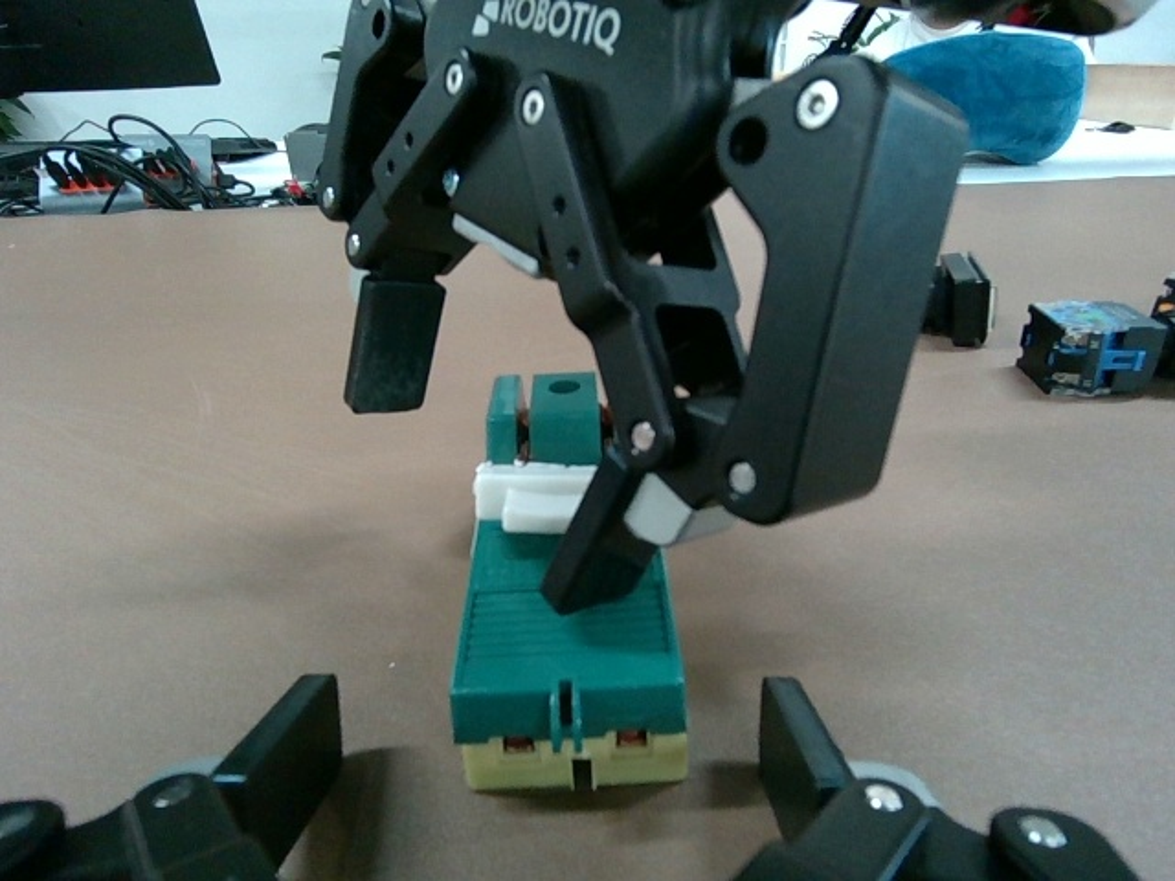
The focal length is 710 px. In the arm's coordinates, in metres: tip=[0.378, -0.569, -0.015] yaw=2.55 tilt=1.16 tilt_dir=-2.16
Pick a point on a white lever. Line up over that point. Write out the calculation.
White lever: at (524, 501)
Spot straight below the gripper: (548, 717)
Gap right in the picture ≈ -0.004 m
Gap up in the picture ≈ 0.014 m
Picture right, in the arm's axes = (cos(yaw), sin(yaw)) = (cos(2.55), sin(2.55)) = (-0.830, 0.558)
Picture up, in the arm's axes = (-sin(yaw), cos(yaw)) = (-0.558, -0.830)
Move = gap right × picture right + gap up × picture up = -0.004 × (-0.830, 0.558) + 0.014 × (-0.558, -0.830) = (-0.004, -0.014) m
Target = tip + move = (0.378, -0.569) + (-0.004, -0.014) = (0.374, -0.583) m
Length of the move = √((-0.004)² + (-0.014)²) = 0.015 m
Lined up before moving (within 0.02 m)? 0.015 < 0.02, so yes
